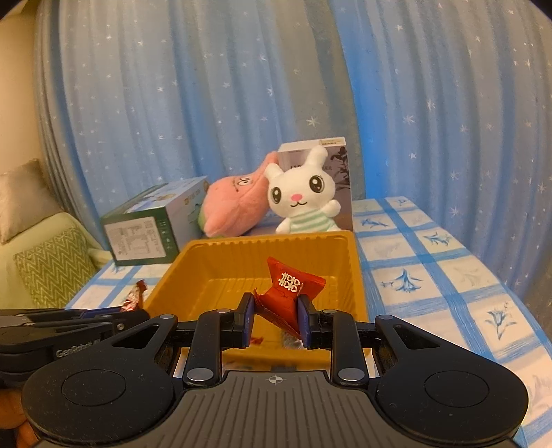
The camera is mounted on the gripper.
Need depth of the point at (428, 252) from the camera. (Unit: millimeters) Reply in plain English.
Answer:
Along the camera's viewing axis, the point at (428, 252) is 401 mm out.
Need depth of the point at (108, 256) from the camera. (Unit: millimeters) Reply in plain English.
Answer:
Along the camera's viewing axis, the point at (108, 256) is 1075 mm out.
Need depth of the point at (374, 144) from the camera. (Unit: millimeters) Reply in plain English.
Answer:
Along the camera's viewing axis, the point at (374, 144) is 645 mm out.
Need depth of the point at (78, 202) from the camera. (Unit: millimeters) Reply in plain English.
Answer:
Along the camera's viewing axis, the point at (78, 202) is 1118 mm out.
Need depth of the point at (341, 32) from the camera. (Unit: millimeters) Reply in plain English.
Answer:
Along the camera's viewing axis, the point at (341, 32) is 518 mm out.
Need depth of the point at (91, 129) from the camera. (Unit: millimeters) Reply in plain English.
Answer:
Along the camera's viewing axis, the point at (91, 129) is 923 mm out.
